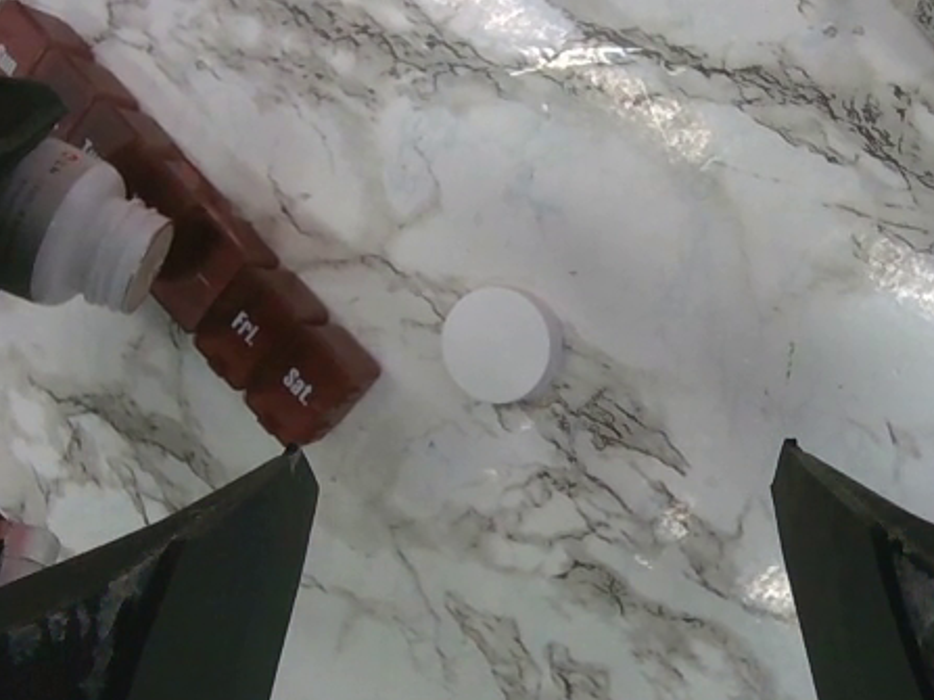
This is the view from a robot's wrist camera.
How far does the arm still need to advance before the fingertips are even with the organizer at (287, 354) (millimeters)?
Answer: 103
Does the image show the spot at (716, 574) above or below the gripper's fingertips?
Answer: below
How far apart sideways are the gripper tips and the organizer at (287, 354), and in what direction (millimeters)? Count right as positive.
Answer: -91
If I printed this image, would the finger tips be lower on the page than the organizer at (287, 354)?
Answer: yes
